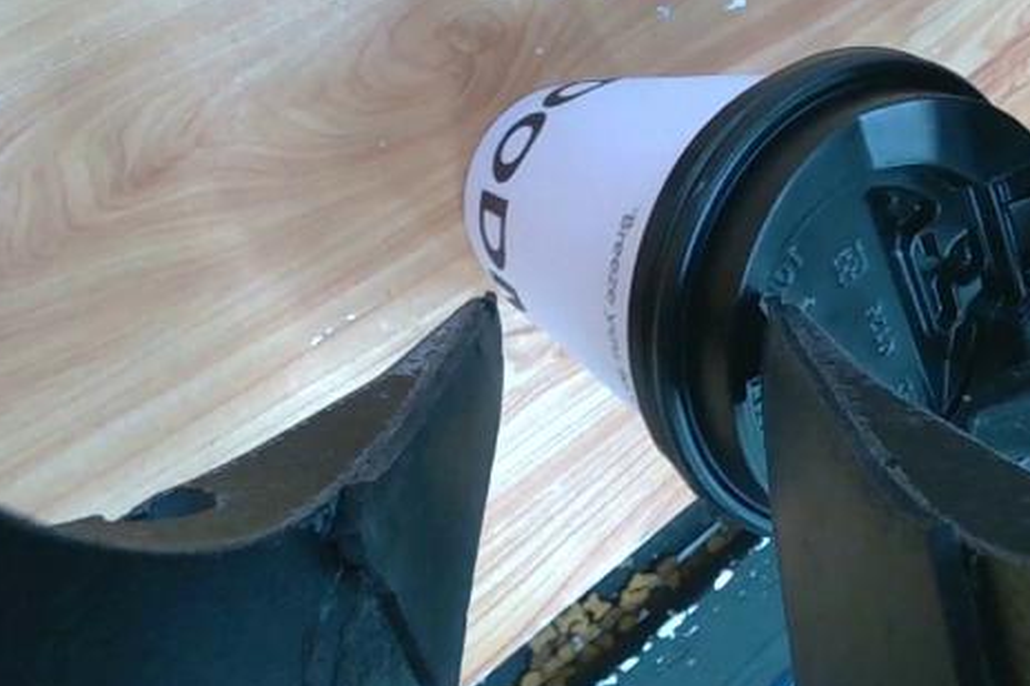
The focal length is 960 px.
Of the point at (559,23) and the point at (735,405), the point at (559,23) is lower.
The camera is 22.6 cm above the tabletop.
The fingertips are 10.7 cm off the tabletop.
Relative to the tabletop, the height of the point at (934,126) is 12.2 cm.
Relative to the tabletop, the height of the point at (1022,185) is 12.5 cm.
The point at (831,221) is 11.9 cm above the tabletop.
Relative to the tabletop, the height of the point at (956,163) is 12.3 cm.
